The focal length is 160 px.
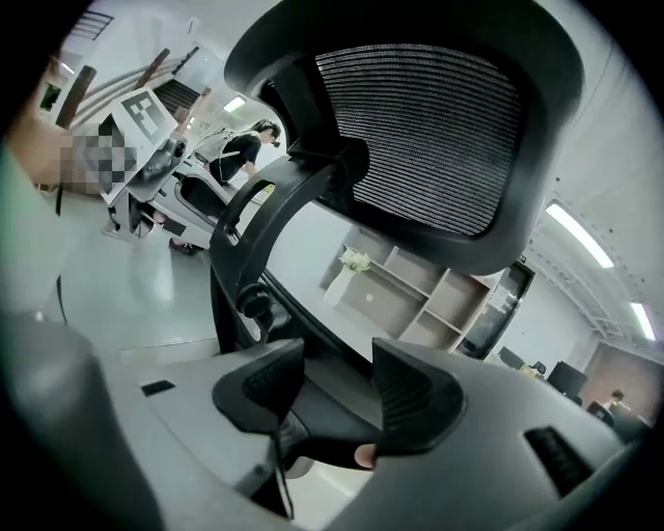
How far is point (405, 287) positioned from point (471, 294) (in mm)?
391

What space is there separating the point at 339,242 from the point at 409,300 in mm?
579

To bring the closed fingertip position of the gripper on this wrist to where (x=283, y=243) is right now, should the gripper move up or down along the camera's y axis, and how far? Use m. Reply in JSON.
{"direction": "up", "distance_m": 0.239}

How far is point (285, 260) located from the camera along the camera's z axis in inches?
53.45

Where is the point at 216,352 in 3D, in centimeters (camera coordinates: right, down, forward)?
(-73.3, 55.1, 76.3)

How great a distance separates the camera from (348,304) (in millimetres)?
1069

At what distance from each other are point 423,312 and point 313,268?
800mm

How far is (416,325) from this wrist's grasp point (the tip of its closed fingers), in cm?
93.8

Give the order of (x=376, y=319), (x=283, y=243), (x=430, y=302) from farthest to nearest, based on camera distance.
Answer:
(x=283, y=243), (x=376, y=319), (x=430, y=302)

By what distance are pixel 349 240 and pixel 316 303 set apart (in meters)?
0.467

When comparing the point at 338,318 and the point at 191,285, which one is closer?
the point at 338,318

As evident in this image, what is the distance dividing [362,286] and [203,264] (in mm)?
1525

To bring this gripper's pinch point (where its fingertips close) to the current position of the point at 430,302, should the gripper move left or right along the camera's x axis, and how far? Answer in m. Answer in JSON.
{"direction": "right", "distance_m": 0.535}

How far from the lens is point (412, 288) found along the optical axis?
86.5cm

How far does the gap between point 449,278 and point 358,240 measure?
0.601m

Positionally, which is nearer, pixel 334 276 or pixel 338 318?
pixel 338 318

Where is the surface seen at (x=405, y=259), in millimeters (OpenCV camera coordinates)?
(418, -22, 880)

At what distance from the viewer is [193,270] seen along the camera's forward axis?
114.5 centimetres

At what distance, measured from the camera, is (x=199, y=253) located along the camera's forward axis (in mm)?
1417

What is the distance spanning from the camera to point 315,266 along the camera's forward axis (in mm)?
1157

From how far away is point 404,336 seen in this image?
2.832 feet

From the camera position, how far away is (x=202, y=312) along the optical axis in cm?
87.1

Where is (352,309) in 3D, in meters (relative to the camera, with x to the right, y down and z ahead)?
(0.120, 0.308, 1.021)

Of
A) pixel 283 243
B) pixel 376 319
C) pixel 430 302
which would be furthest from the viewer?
pixel 283 243

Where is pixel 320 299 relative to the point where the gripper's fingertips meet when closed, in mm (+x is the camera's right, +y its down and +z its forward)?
(-78, 160, 812)

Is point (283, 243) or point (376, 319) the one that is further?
point (283, 243)

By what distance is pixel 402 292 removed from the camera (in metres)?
0.906
